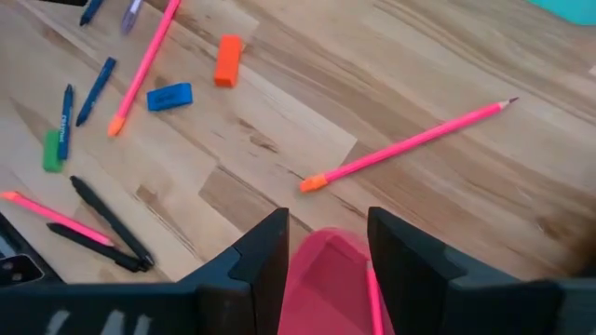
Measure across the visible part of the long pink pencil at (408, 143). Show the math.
True size: about 17.8 cm
Opposite edges: (301, 187), (507, 104)
Size in pixels = sqrt((507 - 301)^2 + (187 - 104)^2) = 222 px
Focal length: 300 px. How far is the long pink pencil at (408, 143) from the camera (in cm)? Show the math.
Depth = focal length * true size / size in pixels = 300 * 17.8 / 222 = 24.1 cm
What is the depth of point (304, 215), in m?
0.27
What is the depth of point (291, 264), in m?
0.27
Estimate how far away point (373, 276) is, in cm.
25.1
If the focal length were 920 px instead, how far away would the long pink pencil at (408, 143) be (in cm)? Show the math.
Depth = focal length * true size / size in pixels = 920 * 17.8 / 222 = 73.8 cm
